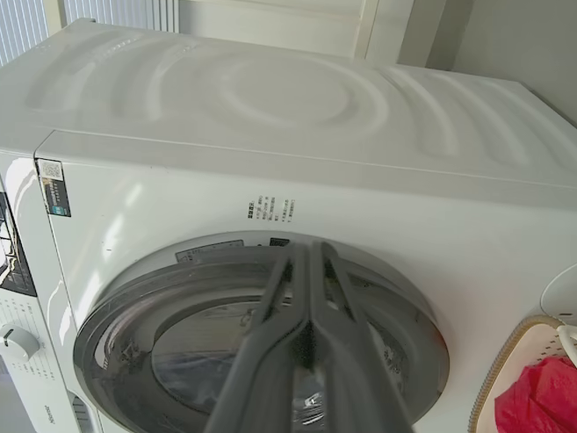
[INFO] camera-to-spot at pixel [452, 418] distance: 723 mm
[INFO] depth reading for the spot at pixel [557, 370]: 539 mm
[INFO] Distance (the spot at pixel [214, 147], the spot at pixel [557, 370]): 511 mm
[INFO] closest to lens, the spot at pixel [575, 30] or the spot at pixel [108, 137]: the spot at pixel [108, 137]
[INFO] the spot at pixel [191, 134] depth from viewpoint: 527 mm
